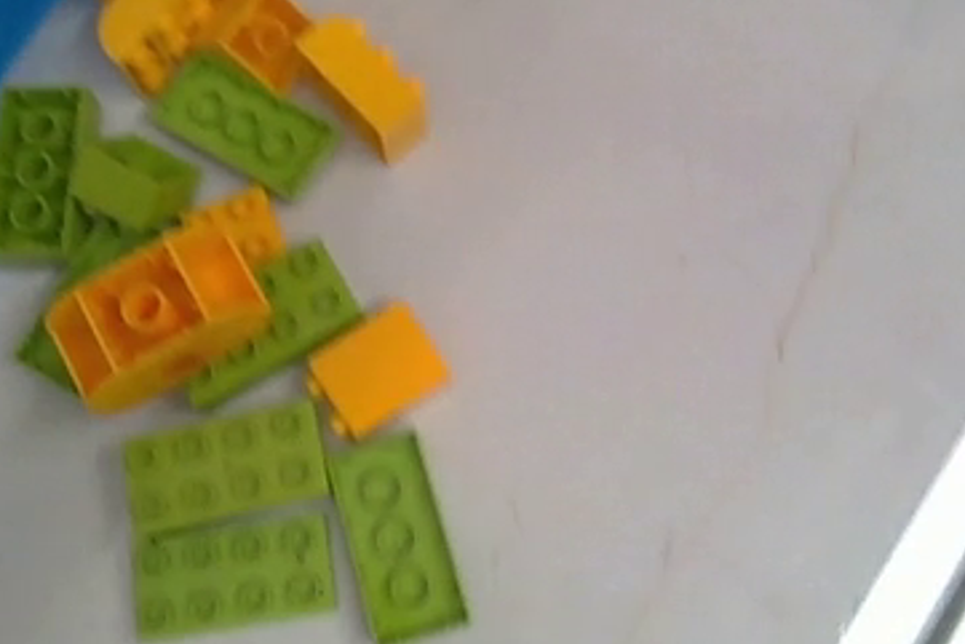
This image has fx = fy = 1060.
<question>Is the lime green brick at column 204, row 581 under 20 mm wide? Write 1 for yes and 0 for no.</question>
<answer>0</answer>
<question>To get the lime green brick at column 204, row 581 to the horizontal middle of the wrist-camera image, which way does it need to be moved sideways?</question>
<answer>right</answer>
